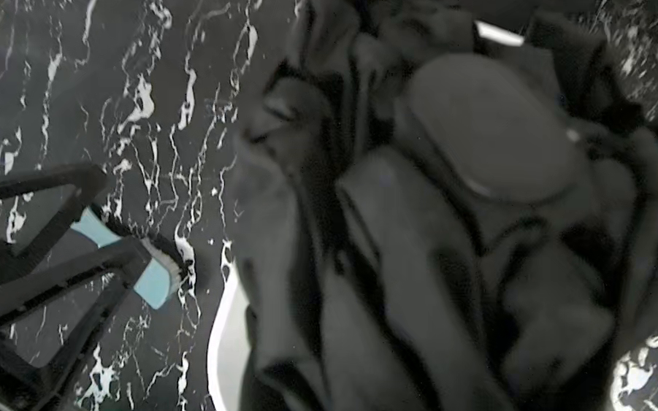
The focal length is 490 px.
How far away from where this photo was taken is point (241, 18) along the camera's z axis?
0.458 metres

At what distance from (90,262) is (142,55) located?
0.325 meters

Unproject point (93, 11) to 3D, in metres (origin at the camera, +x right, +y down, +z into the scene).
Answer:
(-0.234, -0.189, 0.542)

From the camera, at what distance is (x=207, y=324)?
492 millimetres

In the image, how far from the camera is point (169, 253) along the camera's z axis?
0.510 metres

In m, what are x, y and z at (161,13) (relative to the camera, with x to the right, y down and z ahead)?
(-0.157, -0.177, 0.501)

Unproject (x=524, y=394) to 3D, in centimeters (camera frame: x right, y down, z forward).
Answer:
(2.9, 2.6, 7.1)

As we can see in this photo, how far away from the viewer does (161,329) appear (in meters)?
0.518

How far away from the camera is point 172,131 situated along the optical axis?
1.644ft

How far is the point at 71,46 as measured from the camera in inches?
21.94

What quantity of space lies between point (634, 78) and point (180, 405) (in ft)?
1.543

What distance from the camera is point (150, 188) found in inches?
20.32

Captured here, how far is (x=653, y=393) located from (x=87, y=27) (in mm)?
596

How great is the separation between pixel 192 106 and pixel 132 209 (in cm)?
11.4

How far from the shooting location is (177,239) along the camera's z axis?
1.655 feet

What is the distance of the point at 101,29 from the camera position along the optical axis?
0.537 metres
